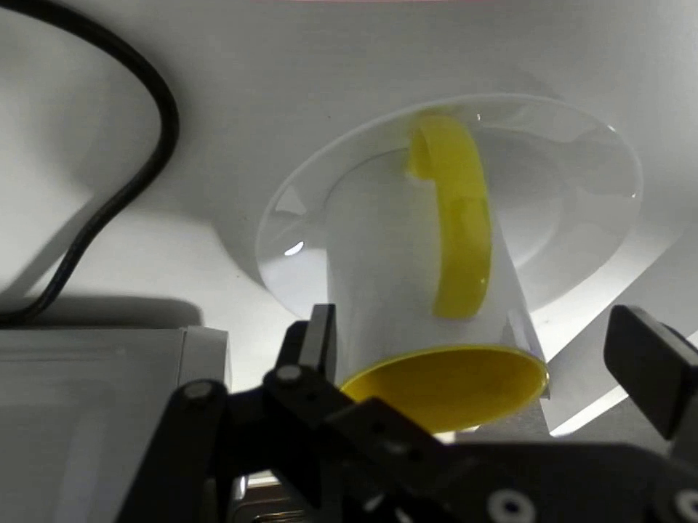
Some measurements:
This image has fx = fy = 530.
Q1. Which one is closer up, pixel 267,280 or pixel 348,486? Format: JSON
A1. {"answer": "pixel 348,486"}

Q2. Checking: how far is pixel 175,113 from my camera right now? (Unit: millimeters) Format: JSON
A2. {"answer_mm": 196}

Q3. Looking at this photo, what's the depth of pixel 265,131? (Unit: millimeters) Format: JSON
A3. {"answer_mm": 211}

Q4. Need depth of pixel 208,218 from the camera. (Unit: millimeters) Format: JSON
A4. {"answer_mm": 250}

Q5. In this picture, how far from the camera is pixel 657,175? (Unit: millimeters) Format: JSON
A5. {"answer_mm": 248}

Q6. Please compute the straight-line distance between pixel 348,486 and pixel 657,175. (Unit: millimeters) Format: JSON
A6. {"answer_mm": 228}

